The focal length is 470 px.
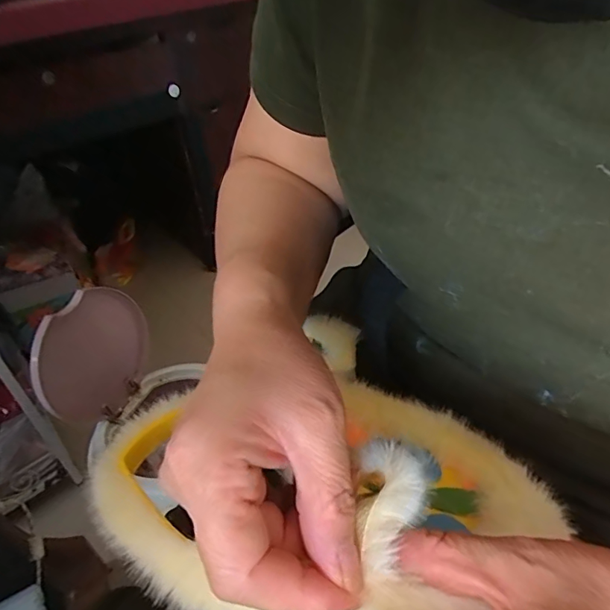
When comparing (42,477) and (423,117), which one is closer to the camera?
(423,117)

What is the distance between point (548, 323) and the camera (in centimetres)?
21.7

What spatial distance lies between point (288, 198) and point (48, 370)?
16.50 inches

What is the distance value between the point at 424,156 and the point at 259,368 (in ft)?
0.41

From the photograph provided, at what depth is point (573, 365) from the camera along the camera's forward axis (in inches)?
9.05

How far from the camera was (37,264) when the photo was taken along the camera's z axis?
3.460 feet

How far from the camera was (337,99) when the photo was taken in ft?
0.79

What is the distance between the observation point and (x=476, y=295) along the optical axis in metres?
0.24

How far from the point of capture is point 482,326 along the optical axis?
0.25 m

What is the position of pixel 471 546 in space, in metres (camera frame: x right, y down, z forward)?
(0.059, 0.085, 0.167)

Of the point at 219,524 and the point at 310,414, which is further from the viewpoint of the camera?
the point at 310,414

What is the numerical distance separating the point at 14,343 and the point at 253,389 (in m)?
0.92

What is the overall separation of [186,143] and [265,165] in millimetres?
983

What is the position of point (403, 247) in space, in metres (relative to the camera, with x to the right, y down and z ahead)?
(0.052, -0.030, 0.248)

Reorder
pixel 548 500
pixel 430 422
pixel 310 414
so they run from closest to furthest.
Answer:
pixel 310 414 → pixel 548 500 → pixel 430 422

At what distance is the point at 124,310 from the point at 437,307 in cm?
51.3

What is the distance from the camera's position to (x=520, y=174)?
0.648 feet

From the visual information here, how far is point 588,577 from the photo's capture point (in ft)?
0.49

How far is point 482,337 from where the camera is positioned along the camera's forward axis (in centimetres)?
25.9

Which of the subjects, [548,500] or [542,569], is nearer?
[542,569]

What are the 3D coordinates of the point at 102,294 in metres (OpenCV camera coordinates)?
(-0.267, -0.014, 0.626)

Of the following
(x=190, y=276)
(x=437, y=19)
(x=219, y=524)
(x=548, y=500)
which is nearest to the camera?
(x=219, y=524)

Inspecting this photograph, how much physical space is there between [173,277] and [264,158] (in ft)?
4.06
